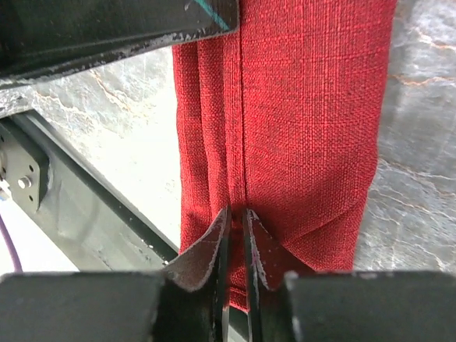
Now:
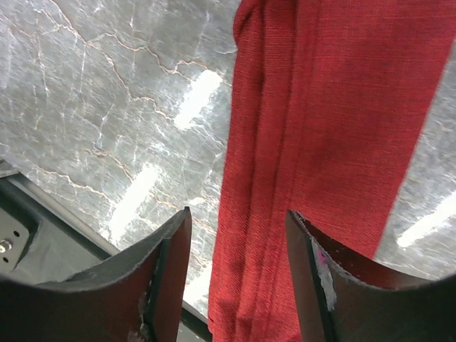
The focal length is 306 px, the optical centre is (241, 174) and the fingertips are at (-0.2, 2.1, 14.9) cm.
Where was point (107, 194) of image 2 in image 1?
[89, 113]
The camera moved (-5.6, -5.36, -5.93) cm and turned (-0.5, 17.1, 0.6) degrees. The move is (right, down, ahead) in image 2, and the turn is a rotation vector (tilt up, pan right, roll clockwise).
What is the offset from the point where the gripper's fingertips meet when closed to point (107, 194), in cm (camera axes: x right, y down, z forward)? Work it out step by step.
In image 1: (89, 113)
Lens distortion: small
Corrected for the turn = (89, 113) rotated by (0.5, -17.1, -0.6) degrees = (-51, 98)
Shift in x = -51 - 107 = -158 px
Pixels from centre = -51 - 241 = -292 px
Depth = (focal length * move right - pixels from centre * move ahead) / shift = (306 * (-5.6) - (-292) * (-5.93)) / (-158) = (-1713.6 - 1731.56) / (-158) = -3445.16 / (-158) = 21.8 cm
Right of the camera: about -9.7 cm
Down from the camera: about 1.4 cm
From the fingertips = (right, down, depth) - fingertips = (-9.7, 1.4, 21.8) - (-0.2, 2.1, 14.9) = (-9.5, -0.7, 6.9) cm
Between the fingers? no
